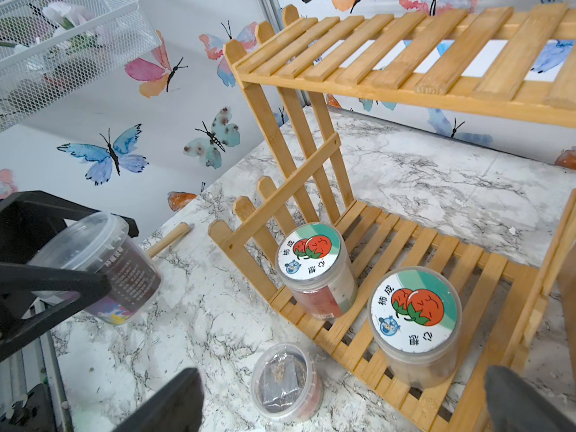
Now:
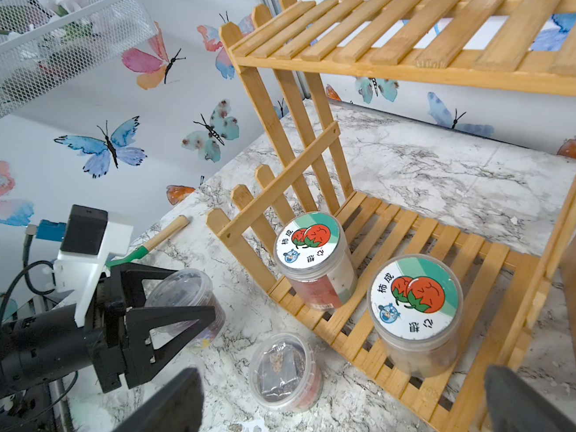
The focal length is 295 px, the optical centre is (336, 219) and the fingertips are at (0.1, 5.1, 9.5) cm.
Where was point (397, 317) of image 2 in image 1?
[397, 330]
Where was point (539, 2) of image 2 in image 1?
[535, 31]
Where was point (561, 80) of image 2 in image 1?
[555, 112]
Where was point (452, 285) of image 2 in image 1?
[451, 298]
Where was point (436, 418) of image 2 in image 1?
[435, 429]
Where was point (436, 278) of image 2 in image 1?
[436, 291]
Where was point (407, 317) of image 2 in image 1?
[407, 330]
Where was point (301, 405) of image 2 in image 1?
[302, 415]
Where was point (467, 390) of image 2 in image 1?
[466, 401]
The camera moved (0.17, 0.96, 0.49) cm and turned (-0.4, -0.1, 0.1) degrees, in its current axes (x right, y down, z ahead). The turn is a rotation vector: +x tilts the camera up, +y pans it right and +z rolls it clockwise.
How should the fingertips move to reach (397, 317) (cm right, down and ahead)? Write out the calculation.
In image 1: (397, 330)
Lens distortion: small, but non-square pixels can throw off triangulation
Estimated depth: about 25.4 cm
Right of the camera: about 5.3 cm
Down from the camera: about 7.9 cm
From the fingertips = (right, down, depth) - fingertips = (5.3, 7.9, 25.4) - (0.1, 5.1, 9.5) = (5.2, 2.8, 15.9) cm
Is that point where the fingertips would close? no
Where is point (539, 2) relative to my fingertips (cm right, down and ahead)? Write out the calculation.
In image 1: (535, 31)
Lens distortion: small, but non-square pixels can throw off triangulation
Estimated depth: about 16.5 cm
Right of the camera: about 11.4 cm
Down from the camera: about -11.3 cm
From the fingertips = (right, down, depth) - fingertips = (11.4, -11.3, 16.5) - (0.1, 5.1, 9.5) = (11.3, -16.4, 7.0) cm
Is that point where the fingertips would close? no
